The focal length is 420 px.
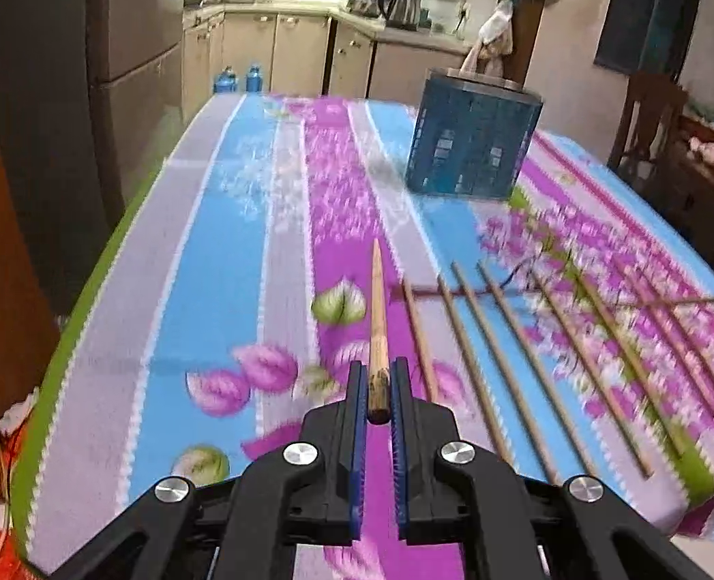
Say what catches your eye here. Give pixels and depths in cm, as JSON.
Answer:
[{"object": "blue perforated holder", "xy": [473, 135], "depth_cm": 43.8}, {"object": "wooden chopstick", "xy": [376, 322], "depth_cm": 15.8}, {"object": "bench", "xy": [241, 234], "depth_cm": 38.4}]

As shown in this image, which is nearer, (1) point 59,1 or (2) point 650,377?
(2) point 650,377

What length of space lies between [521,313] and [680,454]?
193 mm

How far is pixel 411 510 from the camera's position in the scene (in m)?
0.070

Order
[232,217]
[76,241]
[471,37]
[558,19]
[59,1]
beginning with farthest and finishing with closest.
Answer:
1. [471,37]
2. [558,19]
3. [76,241]
4. [59,1]
5. [232,217]

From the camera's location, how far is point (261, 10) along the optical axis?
251.4cm

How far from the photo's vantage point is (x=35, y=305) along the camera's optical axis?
0.818 meters

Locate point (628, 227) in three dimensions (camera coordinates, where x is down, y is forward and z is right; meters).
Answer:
(-0.086, 0.525, 0.402)

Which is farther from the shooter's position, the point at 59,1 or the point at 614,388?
the point at 59,1

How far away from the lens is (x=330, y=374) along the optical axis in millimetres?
279

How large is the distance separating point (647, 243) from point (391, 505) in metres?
0.523

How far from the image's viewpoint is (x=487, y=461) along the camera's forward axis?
0.077m

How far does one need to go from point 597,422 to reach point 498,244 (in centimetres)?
22.4

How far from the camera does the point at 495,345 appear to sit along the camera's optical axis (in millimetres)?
312

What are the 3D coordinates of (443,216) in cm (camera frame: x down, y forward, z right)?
(-8.2, 45.9, 9.7)

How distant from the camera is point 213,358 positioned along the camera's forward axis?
0.901ft

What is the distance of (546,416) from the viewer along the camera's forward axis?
26.9 centimetres

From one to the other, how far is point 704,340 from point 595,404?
0.219 m
